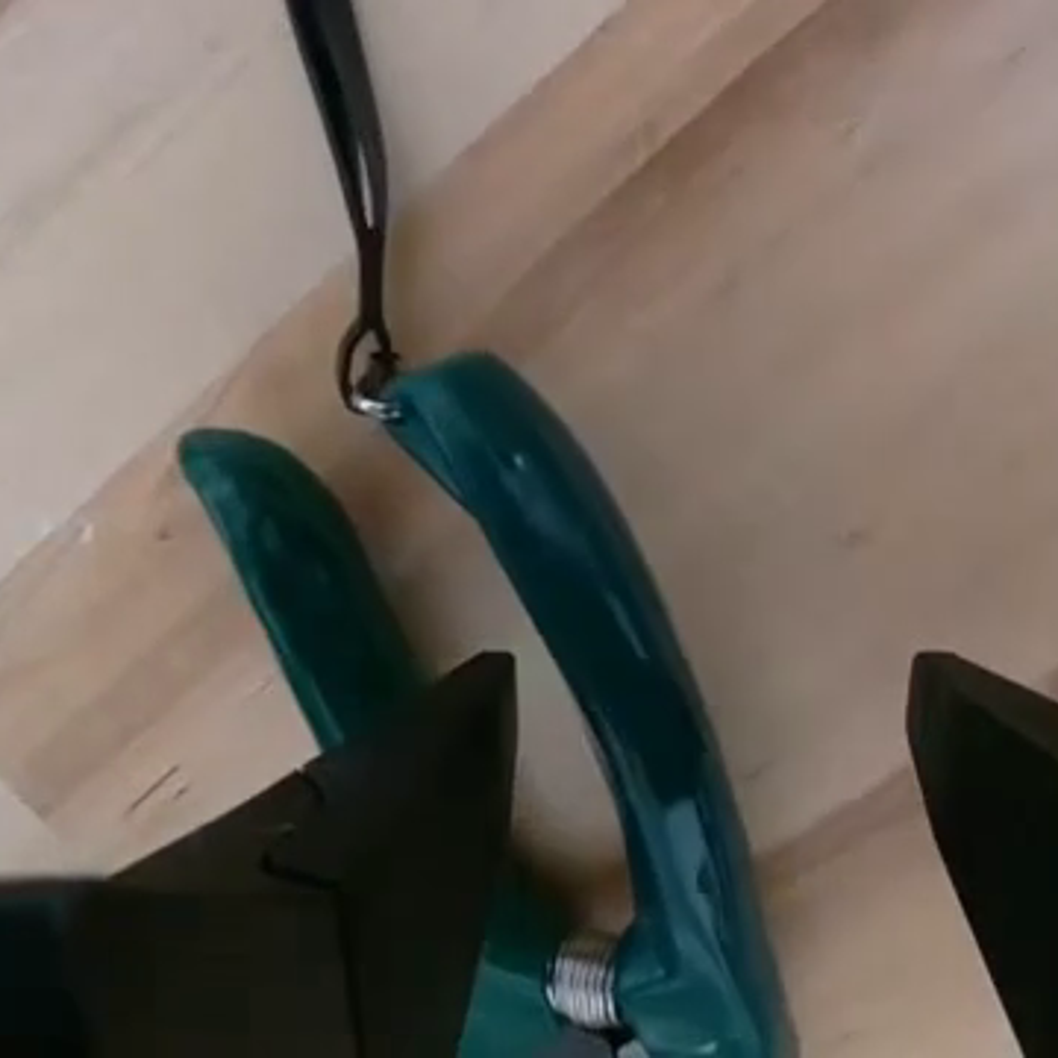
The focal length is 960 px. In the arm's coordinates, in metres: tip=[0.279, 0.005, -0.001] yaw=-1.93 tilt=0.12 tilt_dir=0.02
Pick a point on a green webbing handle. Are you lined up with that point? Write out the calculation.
Green webbing handle: at (471, 424)
Where the gripper would land: (718, 658)
Error right in the picture ≈ -0.026 m
Error up in the picture ≈ 0.033 m
Picture right, in the arm's axes = (cos(yaw), sin(yaw)) = (cos(-1.93), sin(-1.93)) = (-0.352, -0.936)
Picture up, in the arm's axes = (-sin(yaw), cos(yaw)) = (0.936, -0.352)
Move = error right × picture right + error up × picture up = -0.026 × (-0.352, -0.936) + 0.033 × (0.936, -0.352) = (0.040, 0.013) m
Goal = tip + move = (0.279, 0.005) + (0.040, 0.013) = (0.319, 0.018) m
Length of the move = √(0.040² + 0.013²) = 0.042 m
Lined up (within 0.02 m)? 0.042 ≥ 0.02, so no
